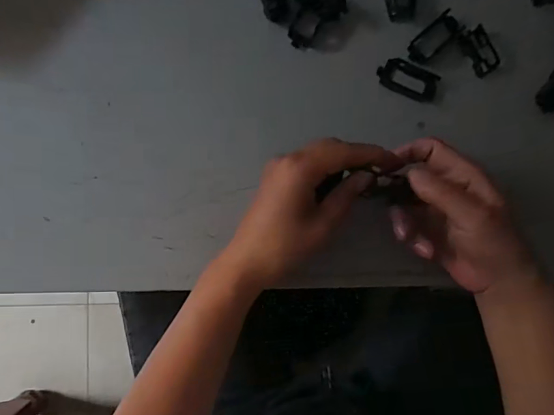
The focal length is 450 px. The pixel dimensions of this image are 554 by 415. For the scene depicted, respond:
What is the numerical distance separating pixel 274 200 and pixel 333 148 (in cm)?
5.5

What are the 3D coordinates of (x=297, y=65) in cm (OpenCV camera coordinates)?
(1.5, -11.8, 38.4)

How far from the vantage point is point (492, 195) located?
12.35 inches

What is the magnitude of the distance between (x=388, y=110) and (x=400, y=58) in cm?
4.3

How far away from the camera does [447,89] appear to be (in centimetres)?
40.4

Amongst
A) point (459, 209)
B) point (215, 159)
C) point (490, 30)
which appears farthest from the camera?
point (490, 30)

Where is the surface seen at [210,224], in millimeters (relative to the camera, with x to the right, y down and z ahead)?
(-56, 15, 367)

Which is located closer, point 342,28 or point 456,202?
point 456,202

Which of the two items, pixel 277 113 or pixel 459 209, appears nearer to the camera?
pixel 459 209

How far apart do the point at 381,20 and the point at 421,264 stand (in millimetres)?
209

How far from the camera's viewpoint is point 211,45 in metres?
0.37

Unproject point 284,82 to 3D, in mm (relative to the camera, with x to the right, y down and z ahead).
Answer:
(4, -102, 379)

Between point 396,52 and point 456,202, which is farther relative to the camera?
point 396,52

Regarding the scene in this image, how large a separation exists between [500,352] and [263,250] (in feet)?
0.65

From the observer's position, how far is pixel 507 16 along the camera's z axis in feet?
1.37

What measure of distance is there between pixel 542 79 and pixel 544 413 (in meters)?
0.28

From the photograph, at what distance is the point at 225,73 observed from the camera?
37.2 cm

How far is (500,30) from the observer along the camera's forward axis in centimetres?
41.1

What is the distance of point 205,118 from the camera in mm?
369

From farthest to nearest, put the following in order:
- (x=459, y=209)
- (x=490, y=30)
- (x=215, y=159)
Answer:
(x=490, y=30), (x=215, y=159), (x=459, y=209)

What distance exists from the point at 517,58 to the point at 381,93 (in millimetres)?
125

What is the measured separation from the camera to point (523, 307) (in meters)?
0.31

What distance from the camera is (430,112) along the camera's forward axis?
399 millimetres
